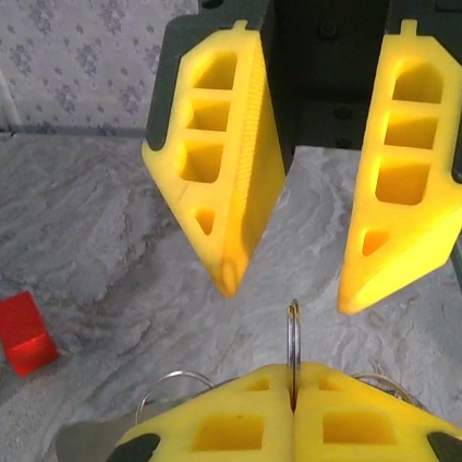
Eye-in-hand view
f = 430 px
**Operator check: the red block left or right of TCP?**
Left

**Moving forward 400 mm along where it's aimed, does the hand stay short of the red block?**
No

